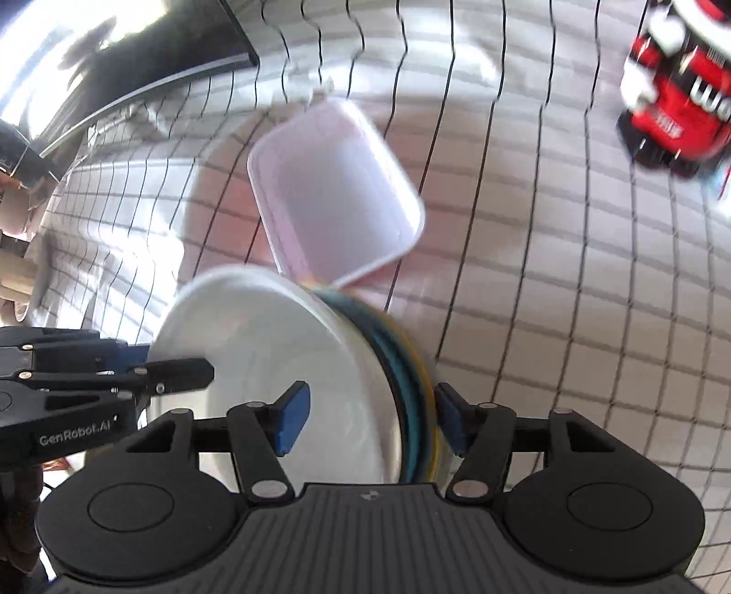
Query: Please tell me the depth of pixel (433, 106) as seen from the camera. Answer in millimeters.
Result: Approximately 287 millimeters
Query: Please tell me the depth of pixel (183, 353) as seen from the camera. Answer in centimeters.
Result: Approximately 16.8 centimeters
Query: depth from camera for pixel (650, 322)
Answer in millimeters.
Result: Approximately 203 millimeters
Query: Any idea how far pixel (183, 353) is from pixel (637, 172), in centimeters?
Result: Approximately 38.4 centimeters
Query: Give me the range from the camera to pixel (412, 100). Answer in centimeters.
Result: Approximately 28.2 centimeters
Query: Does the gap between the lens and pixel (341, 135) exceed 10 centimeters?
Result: Yes
